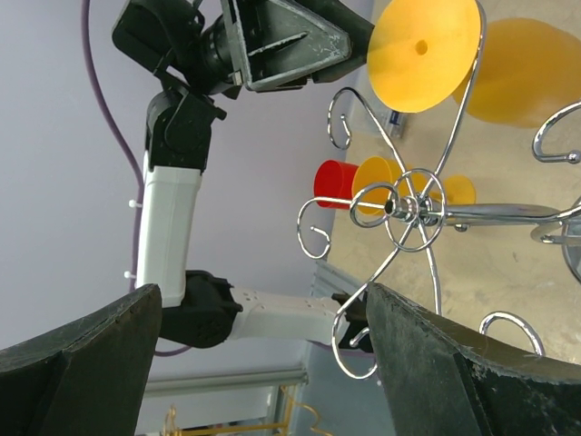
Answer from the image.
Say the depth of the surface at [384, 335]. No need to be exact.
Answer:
5 inches.
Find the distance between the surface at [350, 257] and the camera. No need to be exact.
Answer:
34 inches.
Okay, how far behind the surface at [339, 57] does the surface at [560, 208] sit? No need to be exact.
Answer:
10 inches.
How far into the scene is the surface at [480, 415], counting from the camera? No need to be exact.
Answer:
3 inches.
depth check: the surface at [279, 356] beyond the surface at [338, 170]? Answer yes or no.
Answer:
Yes.
